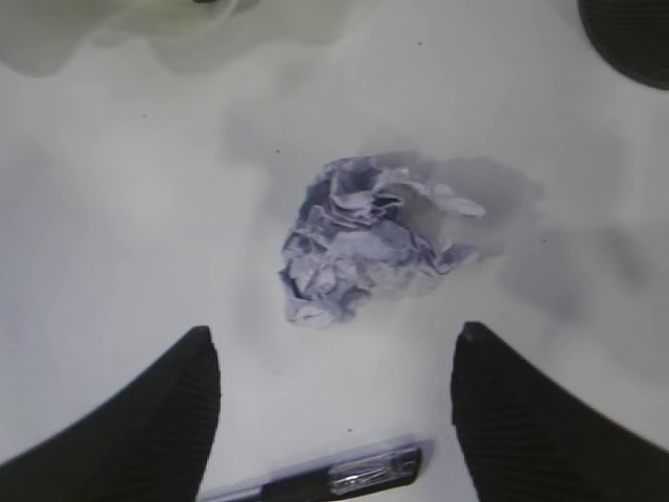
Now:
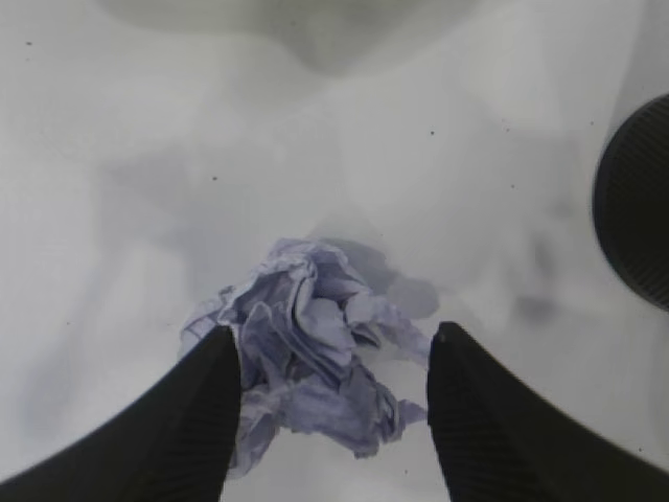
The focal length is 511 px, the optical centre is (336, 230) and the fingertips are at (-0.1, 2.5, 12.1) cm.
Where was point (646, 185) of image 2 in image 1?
out of view
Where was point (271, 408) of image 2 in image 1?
[329, 261]
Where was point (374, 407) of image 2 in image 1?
[409, 241]
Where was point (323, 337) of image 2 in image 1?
[354, 205]
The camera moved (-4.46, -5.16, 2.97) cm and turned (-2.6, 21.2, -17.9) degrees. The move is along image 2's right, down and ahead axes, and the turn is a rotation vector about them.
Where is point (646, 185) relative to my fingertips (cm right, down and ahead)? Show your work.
Match in image 1: out of view, so can't triangulate
Depth ≈ 17.1 cm
Right of the camera = (x − centre x) × depth / focal length = (646 − 336) × 17.1 / 511 = 10.4 cm
Down from the camera = (y − centre y) × depth / focal length = (185 − 230) × 17.1 / 511 = -1.5 cm
From the fingertips = (right, down, depth) − fingertips = (10.4, -1.5, 17.1) − (-0.1, 2.5, 12.1) = (10.5, -4.0, 5.0) cm
Is that point where the fingertips would close? no
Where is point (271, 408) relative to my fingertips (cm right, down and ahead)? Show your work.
Match in image 1: (329, 261)
Lens distortion: small
Without the rotation = (329, 261) rotated by (2.6, -21.2, 17.9) degrees = (127, 204)
Disparity in y = 204 − 408 = -204 px
Pixels from centre = 204 − 230 = -26 px
Depth = (focal length × move down − pixels from centre × move ahead) / disparity = (511 × (-5.16) − (-26) × 2.97) / (-204) = (-2636.76 − (-77.22)) / (-204) = -2559.54 / (-204) = 12.5 cm
Right of the camera = (x − centre x) × depth / focal length = (271 − 336) × 12.5 / 511 = -1.6 cm
Down from the camera = (y − centre y) × depth / focal length = (408 − 230) × 12.5 / 511 = 4.4 cm
From the fingertips = (right, down, depth) − fingertips = (-1.6, 4.4, 12.5) − (-0.1, 2.5, 12.1) = (-1.5, 1.9, 0.4) cm
Is that point where the fingertips would close? maybe
